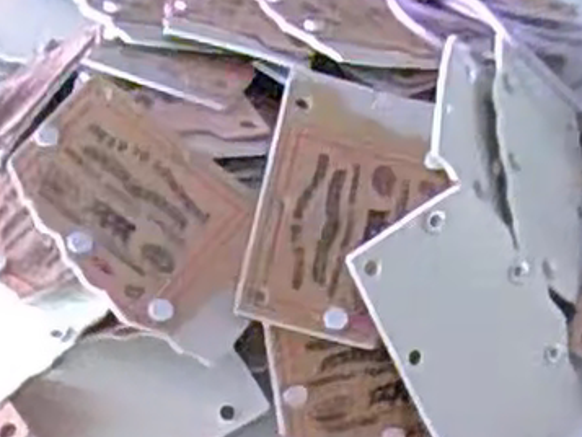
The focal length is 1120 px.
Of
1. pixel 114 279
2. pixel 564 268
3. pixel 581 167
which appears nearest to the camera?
pixel 114 279

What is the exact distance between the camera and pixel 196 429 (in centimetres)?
33.6

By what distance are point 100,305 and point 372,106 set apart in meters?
0.109

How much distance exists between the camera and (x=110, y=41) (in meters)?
0.383

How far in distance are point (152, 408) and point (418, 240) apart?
94mm

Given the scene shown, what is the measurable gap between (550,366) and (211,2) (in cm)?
17.7

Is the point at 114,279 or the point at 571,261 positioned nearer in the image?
the point at 114,279

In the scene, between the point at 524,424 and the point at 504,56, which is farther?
the point at 504,56

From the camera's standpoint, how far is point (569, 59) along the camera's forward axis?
433 mm

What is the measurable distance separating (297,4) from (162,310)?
15.4 centimetres

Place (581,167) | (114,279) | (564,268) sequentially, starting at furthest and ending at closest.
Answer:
(581,167), (564,268), (114,279)

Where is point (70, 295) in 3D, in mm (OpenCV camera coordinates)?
(-63, 22, 317)

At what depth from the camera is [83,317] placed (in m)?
0.316

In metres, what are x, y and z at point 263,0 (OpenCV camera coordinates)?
(-0.011, -0.079, 0.420)

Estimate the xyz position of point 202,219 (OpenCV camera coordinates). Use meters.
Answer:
(-0.026, 0.000, 0.331)

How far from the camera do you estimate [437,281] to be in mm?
330

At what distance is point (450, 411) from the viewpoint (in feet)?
1.094

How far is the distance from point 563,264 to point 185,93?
13.3cm

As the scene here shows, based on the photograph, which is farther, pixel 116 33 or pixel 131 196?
pixel 116 33

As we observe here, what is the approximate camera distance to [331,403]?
333mm

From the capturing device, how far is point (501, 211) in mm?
352

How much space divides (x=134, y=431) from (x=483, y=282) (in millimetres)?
113

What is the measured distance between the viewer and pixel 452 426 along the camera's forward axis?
334 millimetres
